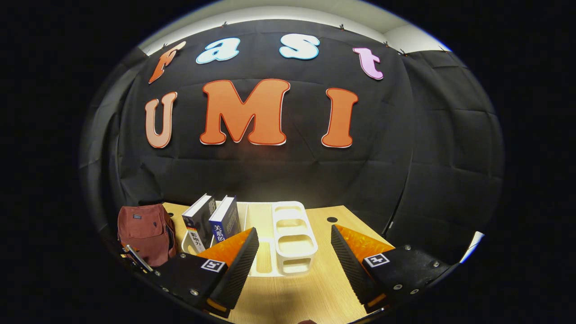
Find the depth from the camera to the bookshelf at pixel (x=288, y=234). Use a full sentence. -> The camera sees the bookshelf at pixel (x=288, y=234) at a depth of 31.9 cm.
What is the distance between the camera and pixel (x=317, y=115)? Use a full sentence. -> Pixel (x=317, y=115) lies at roughly 53.9 cm from the camera.
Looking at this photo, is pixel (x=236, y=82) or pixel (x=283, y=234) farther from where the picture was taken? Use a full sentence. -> Given pixel (x=236, y=82) and pixel (x=283, y=234), the farther one from the lens is pixel (x=236, y=82).
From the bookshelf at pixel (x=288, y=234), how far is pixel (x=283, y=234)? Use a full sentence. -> The segment joining the bookshelf at pixel (x=288, y=234) and pixel (x=283, y=234) has a length of 1.3 cm.
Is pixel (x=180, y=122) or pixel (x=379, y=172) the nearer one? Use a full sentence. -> Between pixel (x=379, y=172) and pixel (x=180, y=122), the nearer to the camera turns out to be pixel (x=180, y=122).
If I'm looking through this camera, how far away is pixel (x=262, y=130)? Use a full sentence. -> Pixel (x=262, y=130) appears at a camera distance of 53.2 cm.
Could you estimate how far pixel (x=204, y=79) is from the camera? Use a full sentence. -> The distance from the camera to pixel (x=204, y=79) is 43.8 cm.
